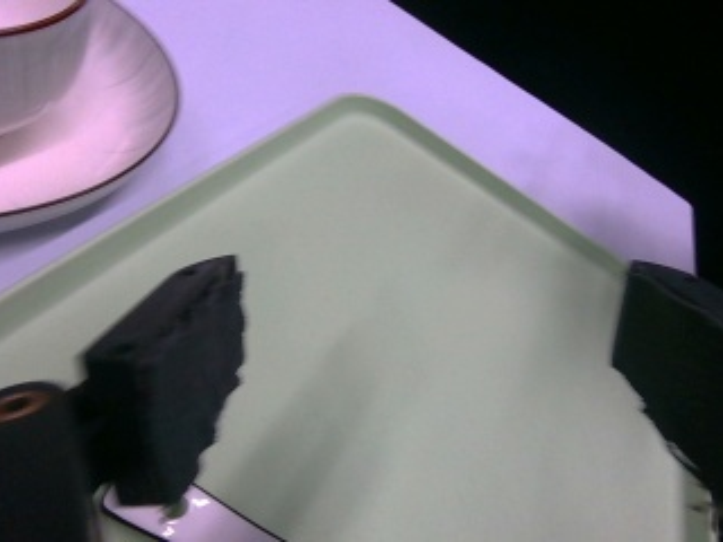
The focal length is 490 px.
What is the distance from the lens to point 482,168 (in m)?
0.316

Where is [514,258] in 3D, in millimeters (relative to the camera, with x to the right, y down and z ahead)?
(90, -7, 285)

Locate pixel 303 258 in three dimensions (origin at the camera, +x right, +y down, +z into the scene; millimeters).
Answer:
(-26, -6, 224)

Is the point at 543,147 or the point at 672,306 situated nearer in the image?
the point at 672,306

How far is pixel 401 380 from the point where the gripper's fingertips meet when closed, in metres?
0.096

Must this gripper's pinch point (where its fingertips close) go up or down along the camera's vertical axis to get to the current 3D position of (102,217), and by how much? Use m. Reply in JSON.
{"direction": "up", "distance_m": 0.029}

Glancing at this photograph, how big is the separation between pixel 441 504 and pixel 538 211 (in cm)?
20.4

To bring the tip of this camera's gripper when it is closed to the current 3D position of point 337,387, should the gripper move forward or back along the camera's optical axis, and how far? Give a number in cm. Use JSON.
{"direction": "forward", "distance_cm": 7.6}

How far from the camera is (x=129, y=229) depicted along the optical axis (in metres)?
0.189

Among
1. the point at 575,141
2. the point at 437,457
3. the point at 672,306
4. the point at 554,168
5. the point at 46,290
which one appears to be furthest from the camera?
the point at 575,141

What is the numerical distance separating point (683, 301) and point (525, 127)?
381 mm

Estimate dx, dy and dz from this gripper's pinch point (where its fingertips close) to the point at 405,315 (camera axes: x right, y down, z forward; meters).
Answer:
(0.006, 0.013, 0.113)

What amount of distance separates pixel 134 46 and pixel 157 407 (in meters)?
0.223

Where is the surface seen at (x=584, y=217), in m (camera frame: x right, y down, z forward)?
(0.164, -0.039, 0.353)

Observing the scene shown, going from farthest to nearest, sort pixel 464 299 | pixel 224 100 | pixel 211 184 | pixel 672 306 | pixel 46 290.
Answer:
pixel 224 100 > pixel 464 299 > pixel 211 184 > pixel 46 290 > pixel 672 306

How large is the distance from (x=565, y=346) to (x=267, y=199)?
0.559ft

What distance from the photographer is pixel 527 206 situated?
31.4 cm

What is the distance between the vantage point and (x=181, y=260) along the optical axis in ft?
0.653

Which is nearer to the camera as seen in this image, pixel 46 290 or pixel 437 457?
pixel 46 290

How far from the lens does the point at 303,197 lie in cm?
25.0

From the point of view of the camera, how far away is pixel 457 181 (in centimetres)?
31.5

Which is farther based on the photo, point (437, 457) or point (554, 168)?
point (554, 168)

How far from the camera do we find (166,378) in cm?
7.1

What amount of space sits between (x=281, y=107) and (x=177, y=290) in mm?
233

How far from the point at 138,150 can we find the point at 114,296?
60mm

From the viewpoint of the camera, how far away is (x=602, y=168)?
1.388 feet

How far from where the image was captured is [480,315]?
244mm
